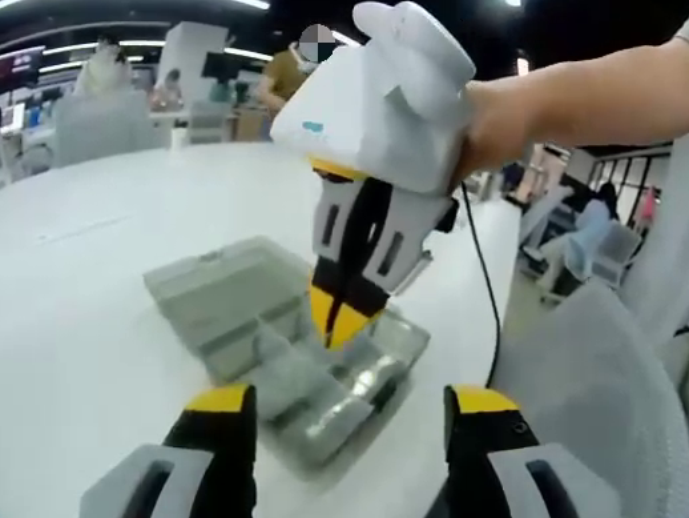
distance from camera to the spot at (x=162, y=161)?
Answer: 0.719 m or so.
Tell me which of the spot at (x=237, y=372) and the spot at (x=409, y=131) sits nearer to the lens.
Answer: Closer: the spot at (x=409, y=131)
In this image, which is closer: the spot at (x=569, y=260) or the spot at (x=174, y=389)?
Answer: The spot at (x=174, y=389) is in front.
